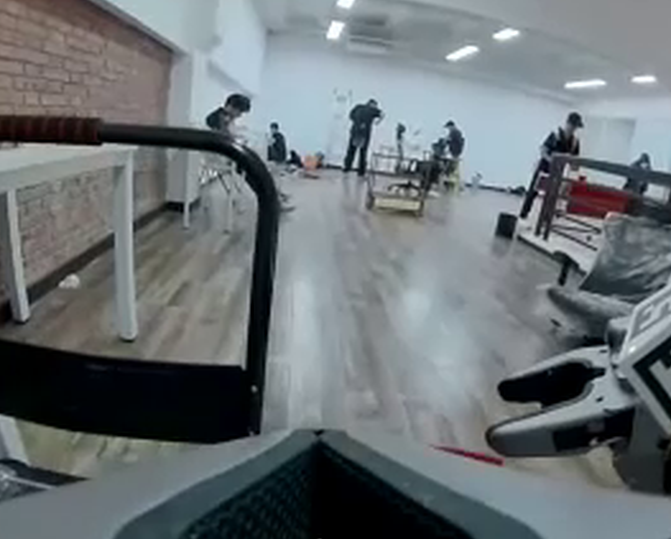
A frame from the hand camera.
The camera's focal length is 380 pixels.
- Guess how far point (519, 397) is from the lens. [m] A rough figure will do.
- 0.35 m, roughly.
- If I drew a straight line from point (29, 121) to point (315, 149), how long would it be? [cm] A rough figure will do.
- Straight line: 511 cm.
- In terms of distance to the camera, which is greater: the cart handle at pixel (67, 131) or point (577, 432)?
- I'd go with the cart handle at pixel (67, 131).
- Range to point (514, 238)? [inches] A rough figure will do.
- Point (514, 238) sits about 162 in away.
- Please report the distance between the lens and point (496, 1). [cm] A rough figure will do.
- Roughly 290 cm.
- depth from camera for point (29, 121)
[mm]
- The depth is 385 mm.
